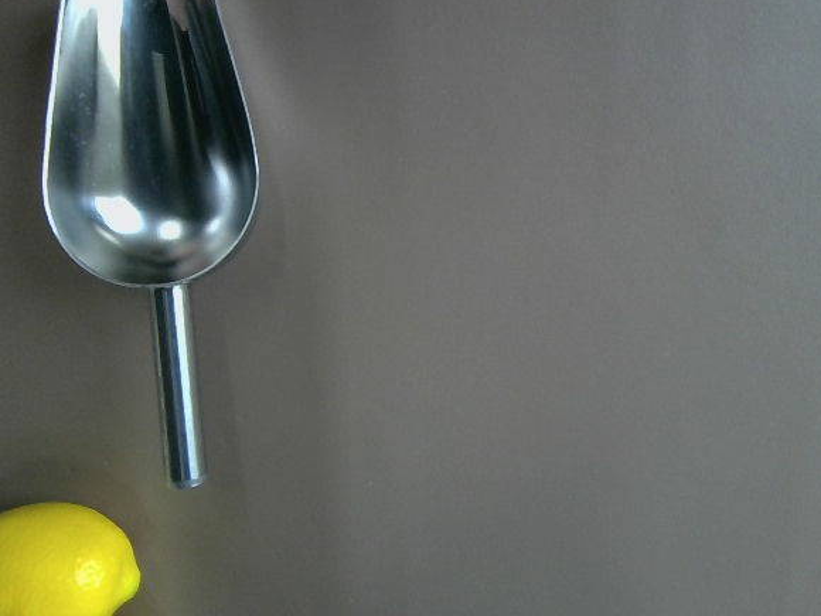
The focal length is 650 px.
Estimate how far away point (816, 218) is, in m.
0.34
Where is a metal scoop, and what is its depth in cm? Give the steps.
Pixel: (149, 145)
Endpoints: (49, 219), (242, 234)
Size in the image = sqrt((242 - 49)**2 + (234 - 219)**2) = 194 px
True size ~ 8.6 cm
Distance from the camera = focal length * true size / size in the image = 650 * 8.6 / 194 = 28.8 cm
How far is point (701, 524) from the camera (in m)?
0.38
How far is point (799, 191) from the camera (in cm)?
33.6
